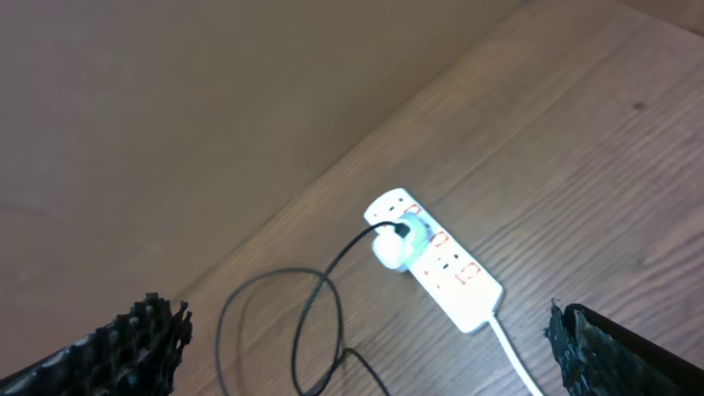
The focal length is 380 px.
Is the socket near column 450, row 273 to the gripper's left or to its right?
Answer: Easy: right.
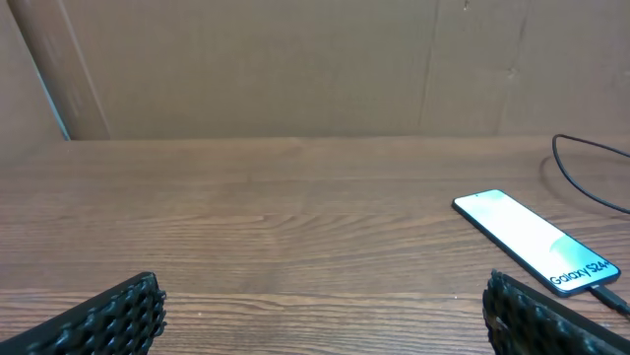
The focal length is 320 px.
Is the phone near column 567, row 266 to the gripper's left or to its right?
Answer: Easy: right.
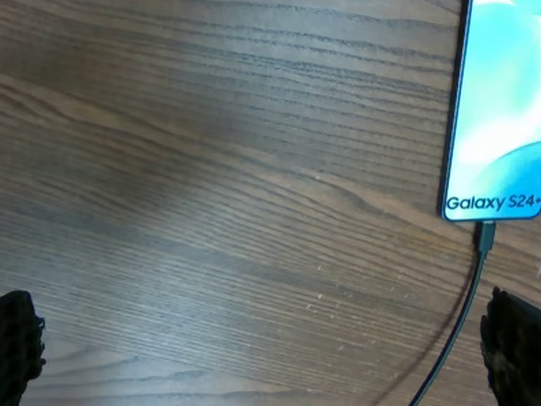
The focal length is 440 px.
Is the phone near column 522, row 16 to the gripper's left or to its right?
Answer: Easy: right.
